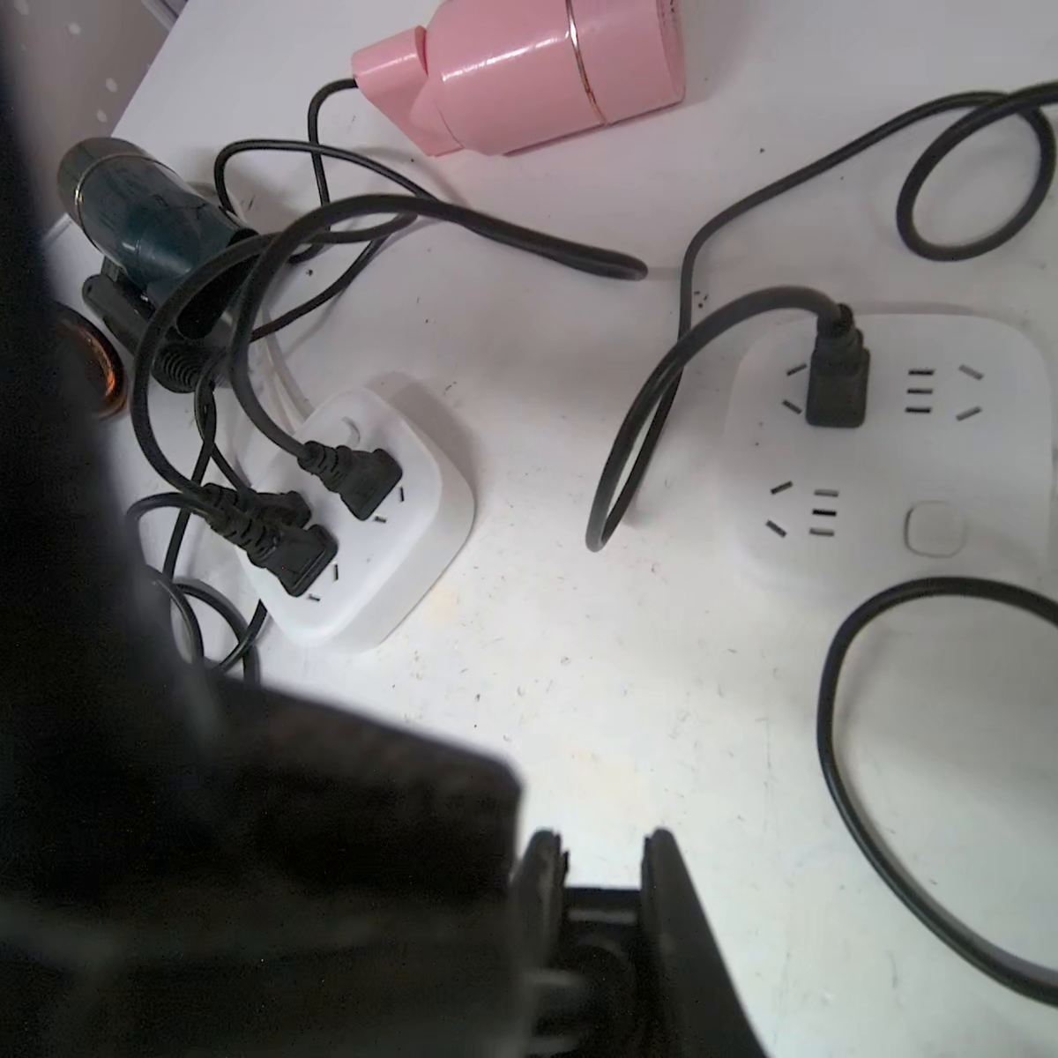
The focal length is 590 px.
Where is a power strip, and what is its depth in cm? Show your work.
Pixel: (891, 501)
Opposite edges: (886, 314), (886, 585)
Apparent size = 585 − 314 = 271 px
Actual size ≈ 8.9 cm
Depth = focal length × actual size ÷ apparent size = 590 × 8.9 ÷ 271 = 19.4 cm
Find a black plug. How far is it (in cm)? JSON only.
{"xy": [838, 372], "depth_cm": 18.2}
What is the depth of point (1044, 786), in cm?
17.8
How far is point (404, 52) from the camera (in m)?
0.29
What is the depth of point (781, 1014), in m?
0.18
